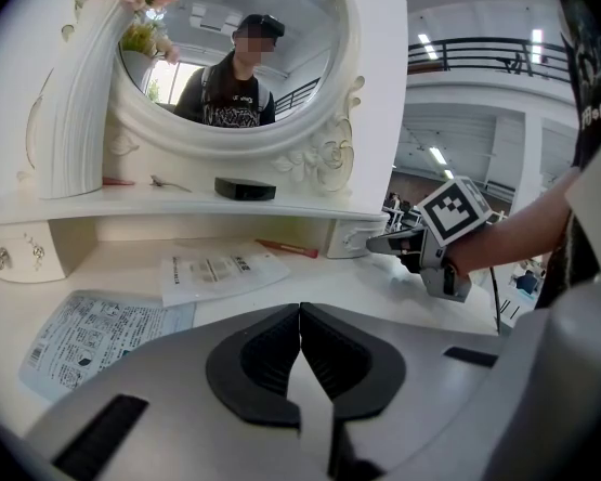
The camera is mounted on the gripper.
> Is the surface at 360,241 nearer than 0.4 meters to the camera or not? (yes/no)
Yes.
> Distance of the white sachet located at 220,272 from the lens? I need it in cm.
19.1 centimeters from the camera.
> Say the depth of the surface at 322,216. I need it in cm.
Approximately 23.2 centimeters.
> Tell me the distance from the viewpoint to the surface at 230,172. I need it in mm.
The depth is 245 millimeters.
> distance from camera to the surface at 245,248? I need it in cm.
Maybe 25.9 centimeters.
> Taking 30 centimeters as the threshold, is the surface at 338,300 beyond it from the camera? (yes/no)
No.
